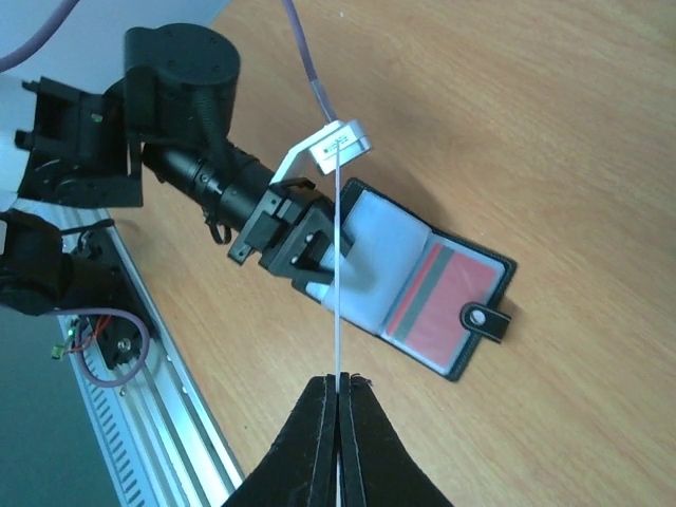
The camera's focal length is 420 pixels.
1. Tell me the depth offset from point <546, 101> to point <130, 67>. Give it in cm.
roughly -11.1 cm
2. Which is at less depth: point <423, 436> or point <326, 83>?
point <423, 436>
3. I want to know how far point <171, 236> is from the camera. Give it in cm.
roughly 49.7 cm
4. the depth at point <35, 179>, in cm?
roughly 26.5 cm
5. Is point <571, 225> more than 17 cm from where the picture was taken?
yep
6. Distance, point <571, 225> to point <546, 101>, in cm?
roughly 11.3 cm
